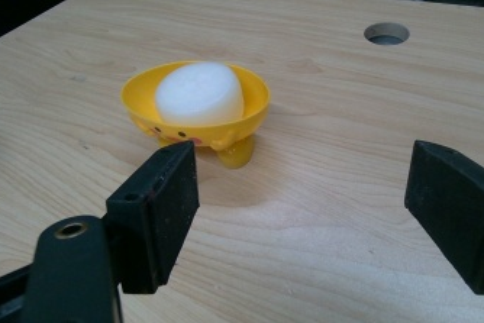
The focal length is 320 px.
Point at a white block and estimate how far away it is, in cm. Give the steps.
Position in the image: (200, 93)
Endpoints: (156, 99), (241, 89)
Apparent size = sqrt((241 - 156)^2 + (99 - 89)^2) = 86 px
Physical size: about 6.3 cm
Distance = focal length * physical size / apparent size = 320 * 6.3 / 86 = 23.4 cm
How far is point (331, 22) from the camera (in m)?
0.392
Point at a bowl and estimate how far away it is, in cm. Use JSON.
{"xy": [209, 123], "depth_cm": 22.3}
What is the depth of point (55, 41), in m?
0.453
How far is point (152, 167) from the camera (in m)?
0.082
